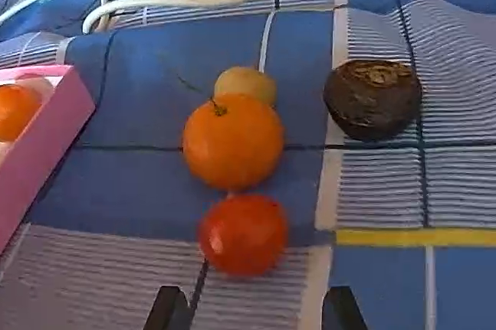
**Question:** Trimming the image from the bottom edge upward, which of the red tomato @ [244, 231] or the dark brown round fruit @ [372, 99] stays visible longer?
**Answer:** the dark brown round fruit

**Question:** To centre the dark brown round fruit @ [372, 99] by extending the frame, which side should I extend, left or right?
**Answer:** right

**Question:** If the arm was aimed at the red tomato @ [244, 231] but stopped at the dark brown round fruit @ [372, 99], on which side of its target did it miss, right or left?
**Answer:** right

